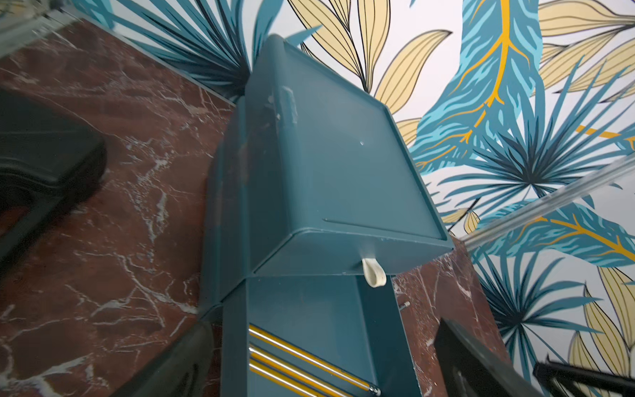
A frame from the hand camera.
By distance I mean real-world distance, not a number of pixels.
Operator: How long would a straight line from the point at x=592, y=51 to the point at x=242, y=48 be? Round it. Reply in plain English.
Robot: Measured point to point, the point at x=592, y=51 and the point at x=242, y=48 are 67 cm apart.
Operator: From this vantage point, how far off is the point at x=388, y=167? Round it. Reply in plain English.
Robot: Looking through the camera, the point at x=388, y=167 is about 25 cm away.
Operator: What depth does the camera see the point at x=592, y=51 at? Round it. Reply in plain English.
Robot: The picture puts the point at x=592, y=51 at a depth of 44 cm.
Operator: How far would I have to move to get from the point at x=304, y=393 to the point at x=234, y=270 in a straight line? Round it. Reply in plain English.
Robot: The actual distance between the point at x=304, y=393 and the point at x=234, y=270 is close to 14 cm.
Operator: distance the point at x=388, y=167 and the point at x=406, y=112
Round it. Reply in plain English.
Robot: The point at x=406, y=112 lies at a distance from the point at x=388, y=167 of about 35 cm.
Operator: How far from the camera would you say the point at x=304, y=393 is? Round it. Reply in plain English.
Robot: The estimated depth of the point at x=304, y=393 from the camera is 23 cm.
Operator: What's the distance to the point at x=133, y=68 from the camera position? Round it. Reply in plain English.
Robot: From the viewpoint of this photo, the point at x=133, y=68 is 40 cm away.
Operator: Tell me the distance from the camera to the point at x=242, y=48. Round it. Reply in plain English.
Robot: In camera coordinates, the point at x=242, y=48 has a depth of 45 cm.
